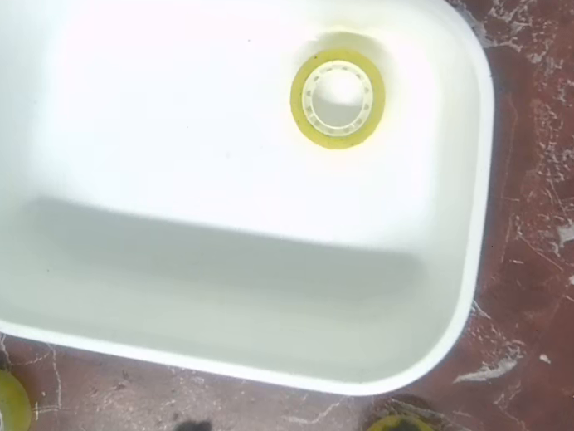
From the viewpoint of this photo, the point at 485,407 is 31 cm away.
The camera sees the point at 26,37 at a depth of 29 cm.
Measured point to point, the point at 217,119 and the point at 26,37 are 11 cm apart.
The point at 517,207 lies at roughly 29 cm from the camera.
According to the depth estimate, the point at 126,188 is 31 cm from the camera.
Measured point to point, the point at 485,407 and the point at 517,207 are 10 cm apart.
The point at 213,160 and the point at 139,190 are 4 cm apart.
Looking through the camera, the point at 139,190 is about 31 cm away.
